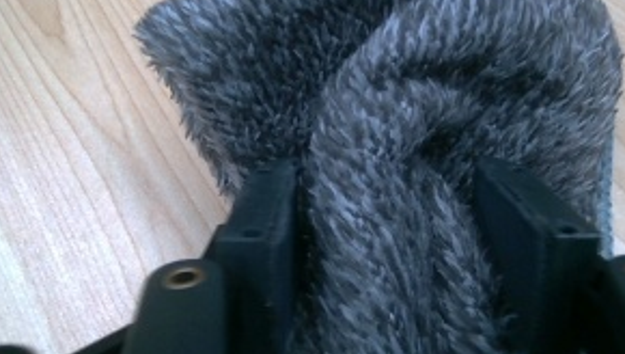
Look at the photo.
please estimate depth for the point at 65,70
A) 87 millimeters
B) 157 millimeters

B)

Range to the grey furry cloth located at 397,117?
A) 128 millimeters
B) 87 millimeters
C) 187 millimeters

B)

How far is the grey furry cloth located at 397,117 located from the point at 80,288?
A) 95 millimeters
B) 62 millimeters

A)

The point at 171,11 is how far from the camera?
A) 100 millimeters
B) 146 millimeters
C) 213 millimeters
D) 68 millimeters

A)

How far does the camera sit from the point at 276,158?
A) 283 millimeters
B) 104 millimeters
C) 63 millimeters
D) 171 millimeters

B)

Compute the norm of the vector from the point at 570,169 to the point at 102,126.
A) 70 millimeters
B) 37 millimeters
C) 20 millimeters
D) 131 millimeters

D)

